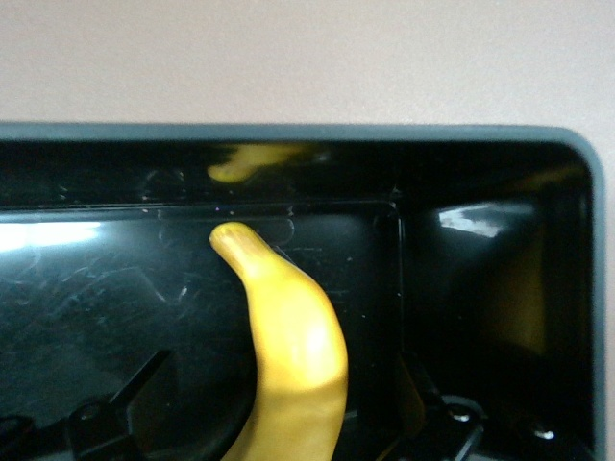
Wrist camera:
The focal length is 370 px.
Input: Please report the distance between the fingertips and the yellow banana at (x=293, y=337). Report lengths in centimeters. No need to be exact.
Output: Around 3 centimeters, I'd say.
